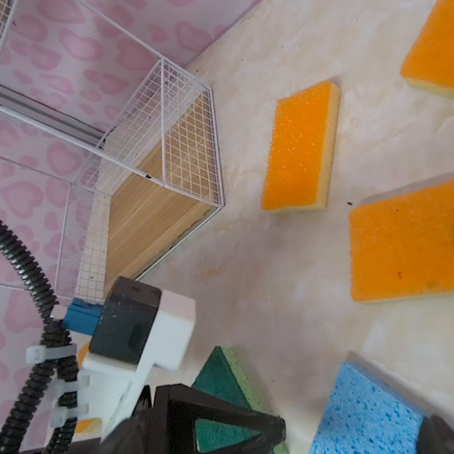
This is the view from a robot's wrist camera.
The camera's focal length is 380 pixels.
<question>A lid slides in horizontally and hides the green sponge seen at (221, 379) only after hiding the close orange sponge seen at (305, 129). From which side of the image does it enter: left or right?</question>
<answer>Right</answer>
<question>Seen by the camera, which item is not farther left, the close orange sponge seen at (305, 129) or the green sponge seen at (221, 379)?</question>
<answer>The close orange sponge</answer>
